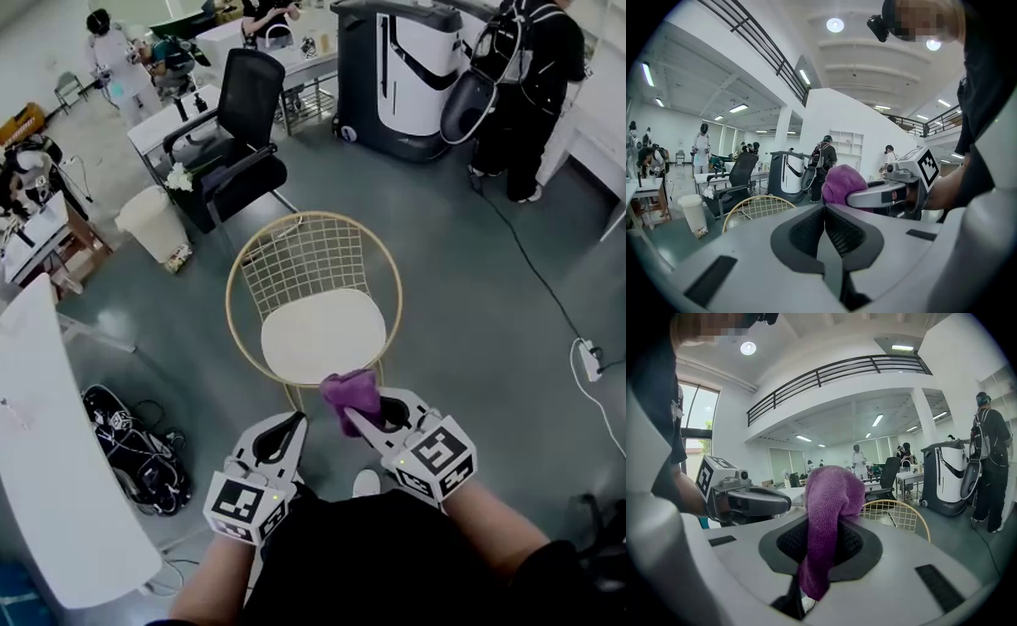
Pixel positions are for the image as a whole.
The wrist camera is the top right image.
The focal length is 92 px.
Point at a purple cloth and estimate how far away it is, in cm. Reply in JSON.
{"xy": [843, 182], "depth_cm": 15.4}
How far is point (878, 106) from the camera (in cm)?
550.1
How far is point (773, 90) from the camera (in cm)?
168.5
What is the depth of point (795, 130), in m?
4.662
